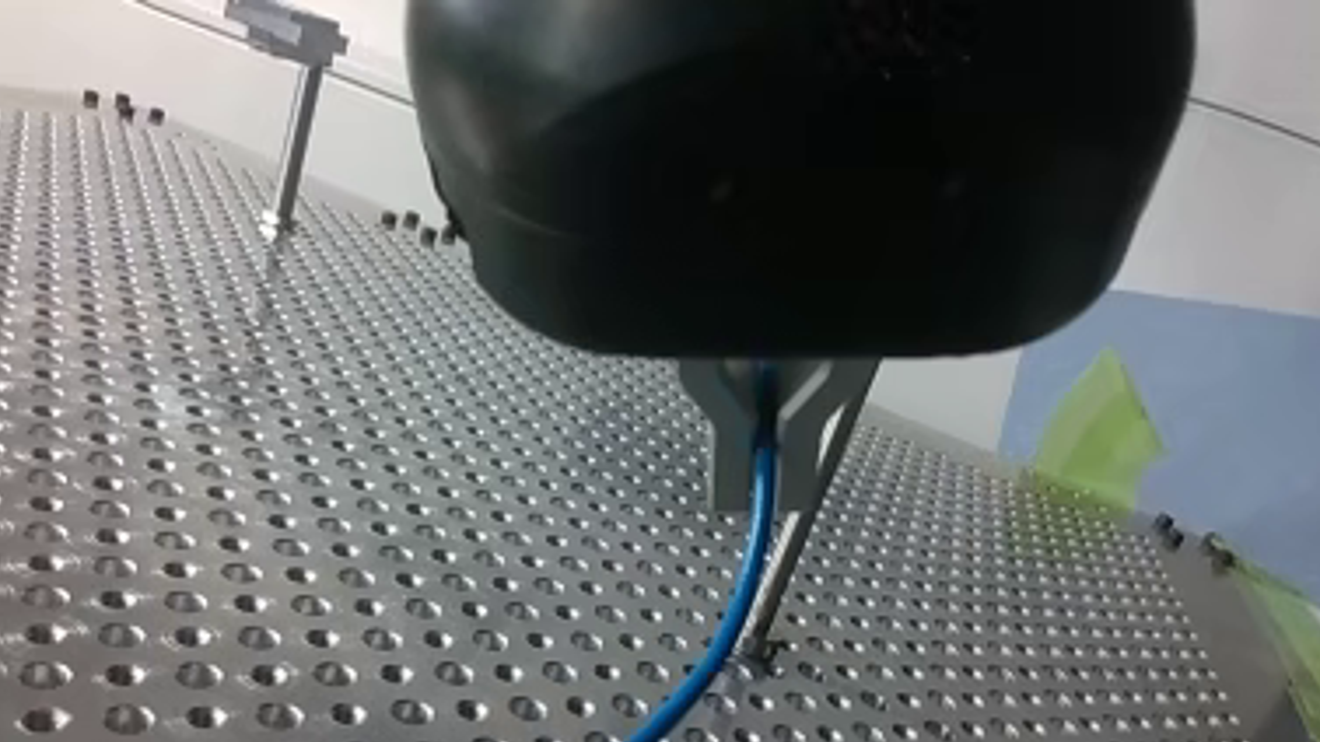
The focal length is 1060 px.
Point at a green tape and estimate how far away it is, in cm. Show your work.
Position in the image: (1101, 446)
Opposite edges: (1060, 406), (1157, 455)
Apparent size = sqrt((1157 - 1060)^2 + (455 - 406)^2) = 109 px
Real size: about 6.8 cm
Depth = focal length * real size / apparent size = 1060 * 6.8 / 109 = 66.1 cm
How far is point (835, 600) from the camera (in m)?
0.378
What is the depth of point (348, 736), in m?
0.222
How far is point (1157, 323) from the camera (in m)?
1.047
